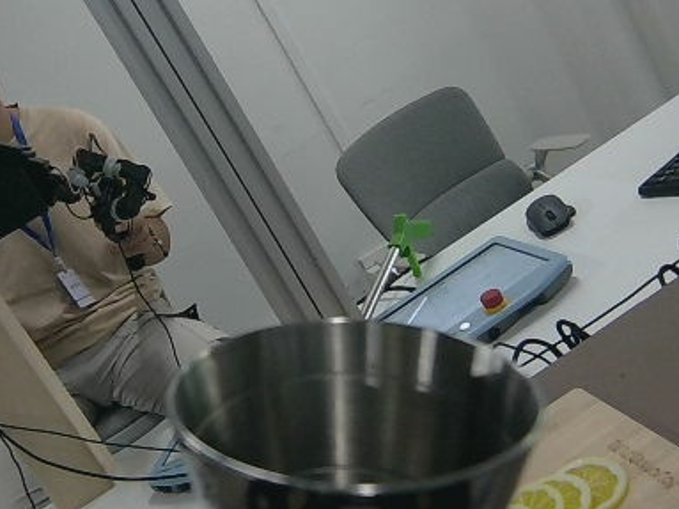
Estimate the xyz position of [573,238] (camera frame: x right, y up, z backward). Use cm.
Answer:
(34.6, 2.5, -125.2)

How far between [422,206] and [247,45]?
2.746ft

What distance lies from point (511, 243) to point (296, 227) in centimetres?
66.4

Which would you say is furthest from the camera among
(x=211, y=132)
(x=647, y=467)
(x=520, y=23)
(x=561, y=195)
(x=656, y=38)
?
(x=520, y=23)

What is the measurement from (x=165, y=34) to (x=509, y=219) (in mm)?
947

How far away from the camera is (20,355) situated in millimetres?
1232

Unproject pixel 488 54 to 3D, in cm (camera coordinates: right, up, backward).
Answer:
(50.4, 68.1, -281.5)

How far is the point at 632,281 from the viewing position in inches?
41.49

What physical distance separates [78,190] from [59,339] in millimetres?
512

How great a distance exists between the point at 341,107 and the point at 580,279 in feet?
5.469

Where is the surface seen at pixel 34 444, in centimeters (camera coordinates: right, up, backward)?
(-46.8, -29.2, -125.1)

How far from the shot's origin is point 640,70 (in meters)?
2.600

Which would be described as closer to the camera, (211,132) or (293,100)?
(211,132)

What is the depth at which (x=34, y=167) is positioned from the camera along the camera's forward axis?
3.964 feet

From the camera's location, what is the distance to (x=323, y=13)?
2.616 metres

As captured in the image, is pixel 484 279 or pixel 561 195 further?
pixel 561 195

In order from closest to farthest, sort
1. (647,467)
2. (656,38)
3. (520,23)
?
(647,467), (656,38), (520,23)

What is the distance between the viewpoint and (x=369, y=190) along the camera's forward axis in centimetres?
210.2

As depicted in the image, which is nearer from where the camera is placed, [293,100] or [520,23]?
[293,100]

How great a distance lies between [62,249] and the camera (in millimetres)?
1678

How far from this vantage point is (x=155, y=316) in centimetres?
169.5

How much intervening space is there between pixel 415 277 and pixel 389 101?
143.3 centimetres

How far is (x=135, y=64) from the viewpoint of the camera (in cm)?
60.9
